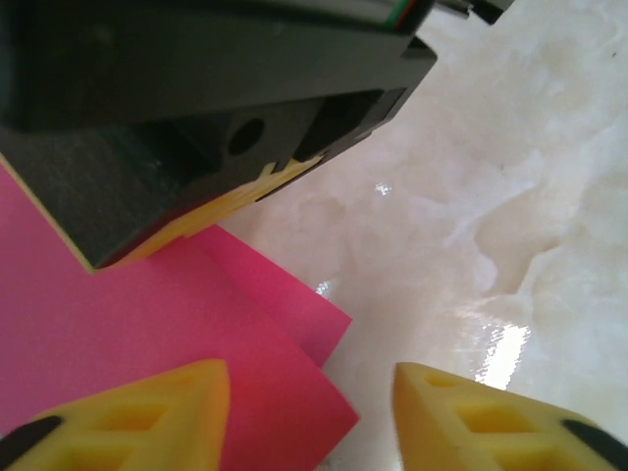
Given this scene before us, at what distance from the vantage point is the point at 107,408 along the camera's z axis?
0.068 meters

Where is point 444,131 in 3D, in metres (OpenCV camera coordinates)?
(0.057, -0.044, 0.158)

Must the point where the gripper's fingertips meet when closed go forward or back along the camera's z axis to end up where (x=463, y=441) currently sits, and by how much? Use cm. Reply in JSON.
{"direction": "back", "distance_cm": 3.6}

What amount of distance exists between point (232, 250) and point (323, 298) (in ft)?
0.122

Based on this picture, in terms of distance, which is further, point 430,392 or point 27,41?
point 430,392

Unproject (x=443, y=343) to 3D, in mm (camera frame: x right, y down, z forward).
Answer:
(48, 37, 136)

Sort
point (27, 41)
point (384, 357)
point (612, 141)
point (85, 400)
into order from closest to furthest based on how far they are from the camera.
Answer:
1. point (27, 41)
2. point (85, 400)
3. point (384, 357)
4. point (612, 141)

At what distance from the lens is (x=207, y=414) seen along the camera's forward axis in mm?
77

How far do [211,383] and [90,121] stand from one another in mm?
60

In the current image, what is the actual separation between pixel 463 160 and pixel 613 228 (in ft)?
0.206

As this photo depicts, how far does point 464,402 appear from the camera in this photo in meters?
0.070

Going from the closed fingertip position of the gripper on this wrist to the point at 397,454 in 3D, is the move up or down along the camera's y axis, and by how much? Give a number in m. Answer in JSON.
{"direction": "down", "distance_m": 0.037}

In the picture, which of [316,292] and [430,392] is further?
[316,292]

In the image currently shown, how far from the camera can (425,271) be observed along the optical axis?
143mm

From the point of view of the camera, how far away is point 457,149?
15.6 cm

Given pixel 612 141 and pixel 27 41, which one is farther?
pixel 612 141

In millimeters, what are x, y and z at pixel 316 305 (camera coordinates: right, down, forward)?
(3, 24, 137)

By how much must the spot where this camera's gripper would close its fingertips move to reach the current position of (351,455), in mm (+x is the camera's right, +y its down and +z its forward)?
(14, 38, 33)

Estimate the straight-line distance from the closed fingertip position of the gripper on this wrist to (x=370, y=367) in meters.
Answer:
0.047

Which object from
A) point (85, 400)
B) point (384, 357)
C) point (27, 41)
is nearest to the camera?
point (27, 41)

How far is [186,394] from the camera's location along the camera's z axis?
7.2 centimetres

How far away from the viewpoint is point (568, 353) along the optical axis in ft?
0.446

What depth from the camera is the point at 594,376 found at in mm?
134

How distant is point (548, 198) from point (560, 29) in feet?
0.275

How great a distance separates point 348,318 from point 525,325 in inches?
2.54

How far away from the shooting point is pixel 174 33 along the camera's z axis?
0.037 m

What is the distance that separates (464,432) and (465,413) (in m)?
0.011
